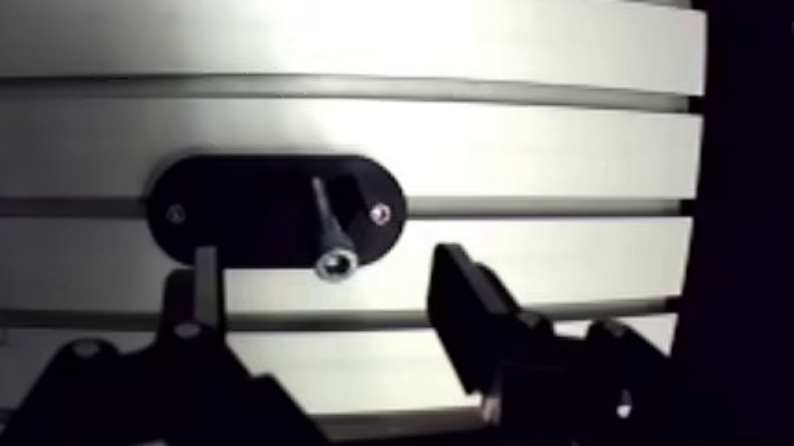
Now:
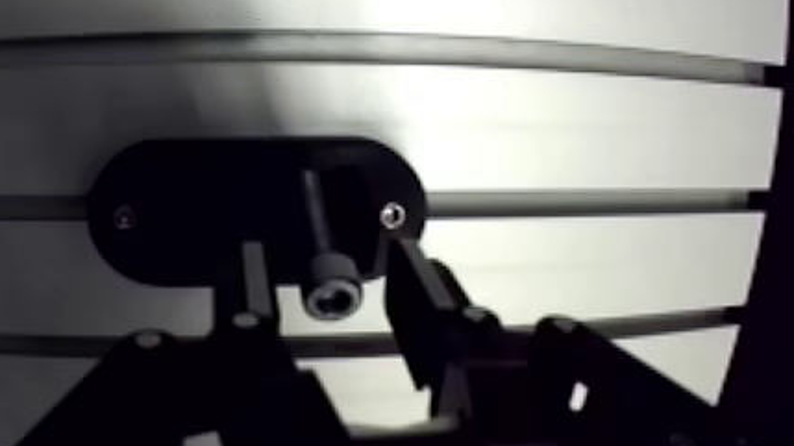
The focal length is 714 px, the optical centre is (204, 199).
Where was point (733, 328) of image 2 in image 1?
[673, 315]
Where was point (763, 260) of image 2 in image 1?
[694, 257]
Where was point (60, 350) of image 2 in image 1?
[116, 326]
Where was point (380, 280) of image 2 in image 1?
[372, 268]
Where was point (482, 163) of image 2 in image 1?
[450, 176]
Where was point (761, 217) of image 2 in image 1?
[690, 221]
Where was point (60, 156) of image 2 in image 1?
[125, 167]
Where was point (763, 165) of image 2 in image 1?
[689, 178]
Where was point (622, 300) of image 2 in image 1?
[573, 287]
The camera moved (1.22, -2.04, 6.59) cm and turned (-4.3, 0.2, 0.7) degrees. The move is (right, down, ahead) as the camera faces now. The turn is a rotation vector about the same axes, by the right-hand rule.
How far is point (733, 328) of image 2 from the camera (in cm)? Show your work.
In image 1: (673, 315)
Lens distortion: too large to triangulate
Depth ≈ 23.4 cm
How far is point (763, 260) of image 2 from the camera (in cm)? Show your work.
In image 1: (694, 257)
Lens distortion: too large to triangulate
Depth ≈ 23.2 cm
